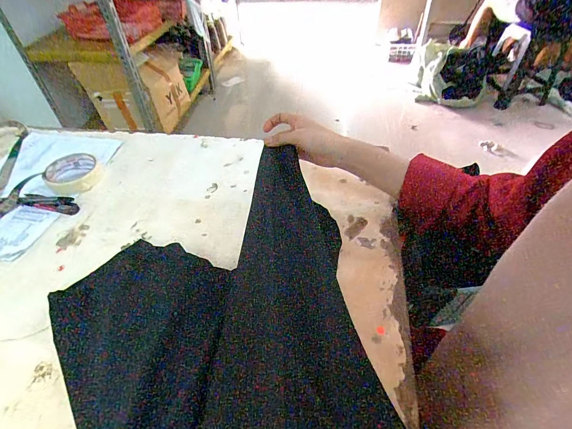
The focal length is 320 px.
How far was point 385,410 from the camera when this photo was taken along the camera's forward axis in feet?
1.020

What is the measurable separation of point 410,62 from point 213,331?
247.2 cm

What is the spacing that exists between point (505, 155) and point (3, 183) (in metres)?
2.046

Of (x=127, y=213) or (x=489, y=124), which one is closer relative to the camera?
(x=127, y=213)

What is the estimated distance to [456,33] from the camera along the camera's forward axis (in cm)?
222.4

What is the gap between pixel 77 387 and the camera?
0.324 m

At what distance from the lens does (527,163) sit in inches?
66.90

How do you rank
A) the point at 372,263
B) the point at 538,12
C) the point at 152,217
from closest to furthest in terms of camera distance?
the point at 372,263 < the point at 152,217 < the point at 538,12

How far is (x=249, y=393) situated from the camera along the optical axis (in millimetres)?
333

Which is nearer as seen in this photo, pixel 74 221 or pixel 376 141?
pixel 74 221

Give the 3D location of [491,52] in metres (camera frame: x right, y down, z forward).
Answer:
(1.283, -1.007, 1.977)

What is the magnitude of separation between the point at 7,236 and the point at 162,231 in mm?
222

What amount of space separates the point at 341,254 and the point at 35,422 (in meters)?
0.369

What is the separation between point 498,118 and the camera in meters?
2.000

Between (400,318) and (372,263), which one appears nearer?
(400,318)

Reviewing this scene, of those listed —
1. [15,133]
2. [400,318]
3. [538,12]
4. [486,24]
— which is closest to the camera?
[400,318]

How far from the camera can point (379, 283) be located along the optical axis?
0.398m

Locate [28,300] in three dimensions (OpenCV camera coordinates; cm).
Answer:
(-32.2, 10.7, 39.6)

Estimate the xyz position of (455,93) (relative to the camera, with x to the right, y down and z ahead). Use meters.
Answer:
(1.100, -0.785, 2.059)

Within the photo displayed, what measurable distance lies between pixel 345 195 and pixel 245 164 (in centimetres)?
18.2

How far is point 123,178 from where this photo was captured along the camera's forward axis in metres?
0.540

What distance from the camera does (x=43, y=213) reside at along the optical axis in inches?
19.49

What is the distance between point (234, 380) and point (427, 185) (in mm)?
347
